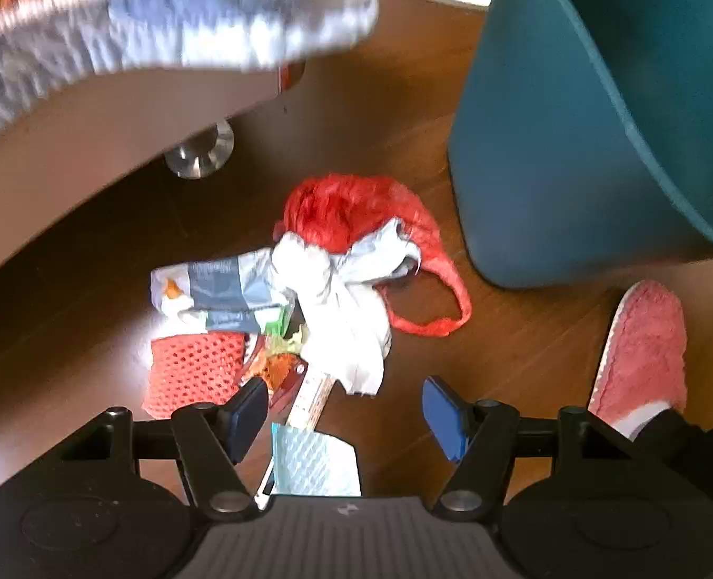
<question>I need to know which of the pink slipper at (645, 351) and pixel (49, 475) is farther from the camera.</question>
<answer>the pink slipper at (645, 351)</answer>
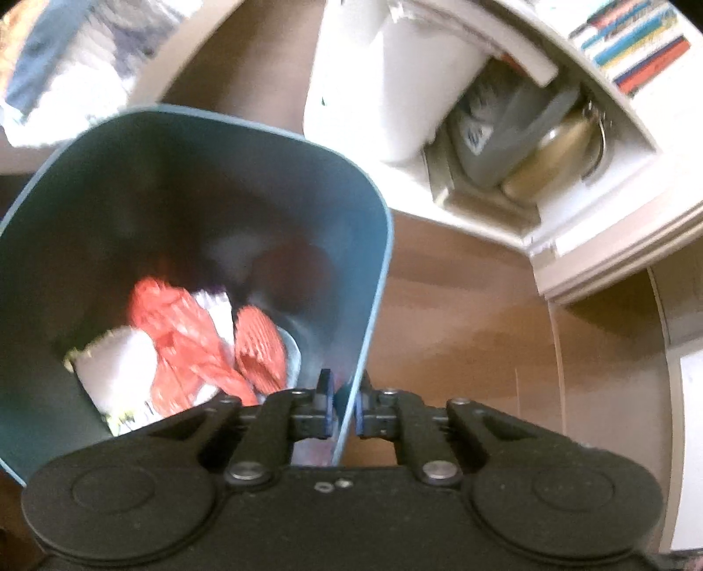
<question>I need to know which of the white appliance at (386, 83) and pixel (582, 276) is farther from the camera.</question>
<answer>pixel (582, 276)</answer>
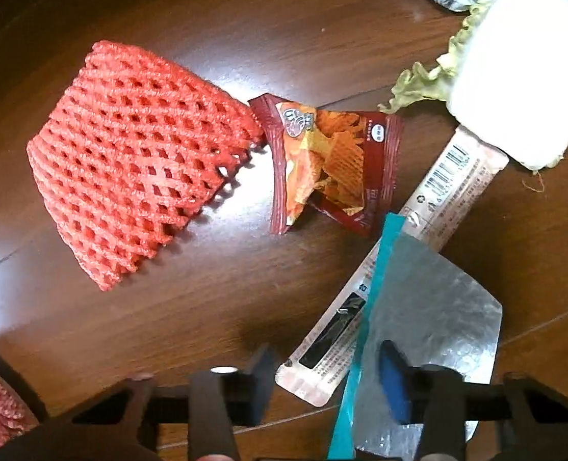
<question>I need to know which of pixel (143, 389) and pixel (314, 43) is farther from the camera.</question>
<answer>pixel (314, 43)</answer>
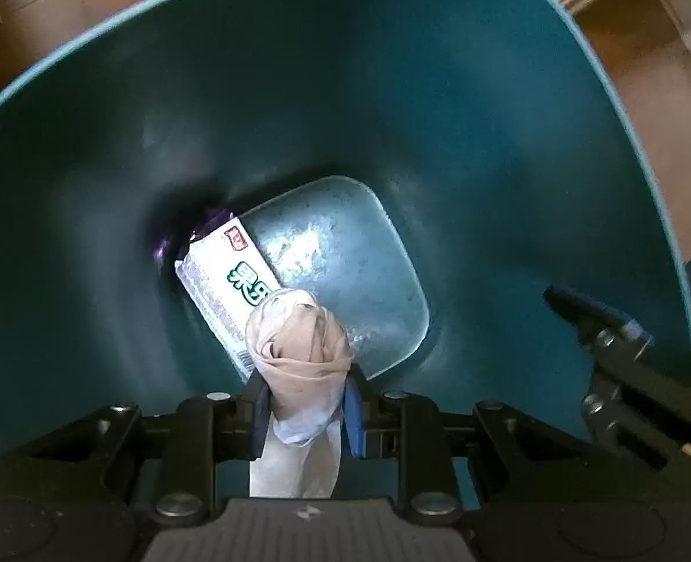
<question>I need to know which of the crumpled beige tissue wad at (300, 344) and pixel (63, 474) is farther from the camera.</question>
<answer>the crumpled beige tissue wad at (300, 344)</answer>
